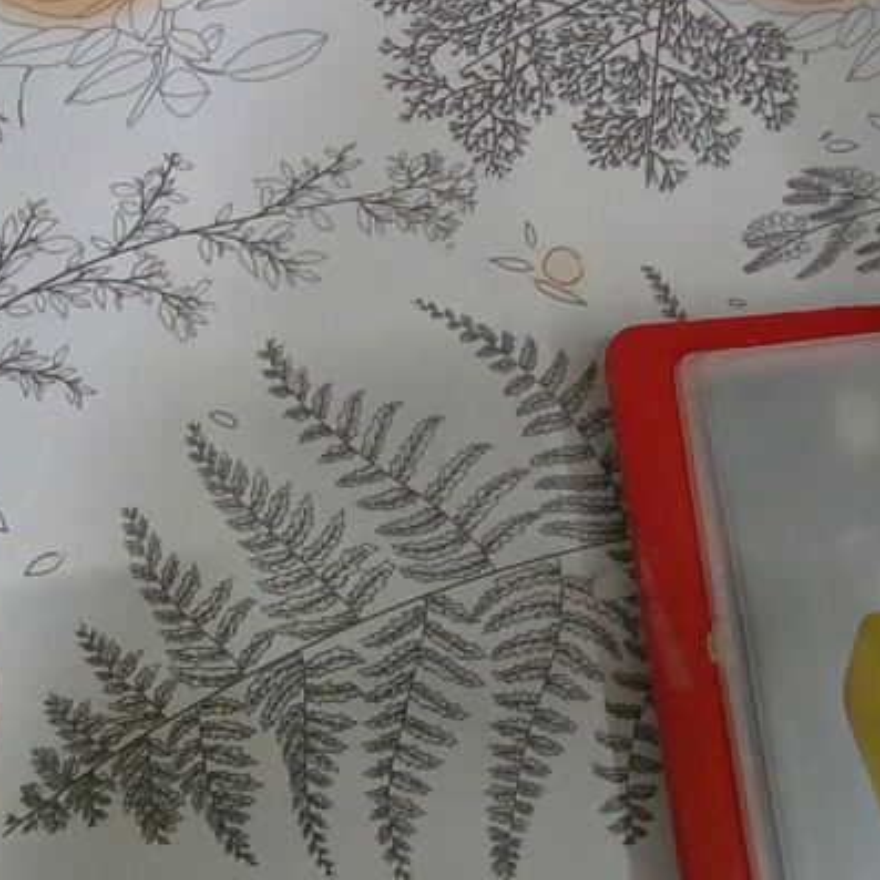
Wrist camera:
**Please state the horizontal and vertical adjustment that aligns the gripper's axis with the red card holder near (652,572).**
Right: 3.9 centimeters / down: 2.3 centimeters

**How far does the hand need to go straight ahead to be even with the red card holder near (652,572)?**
4.2 centimeters

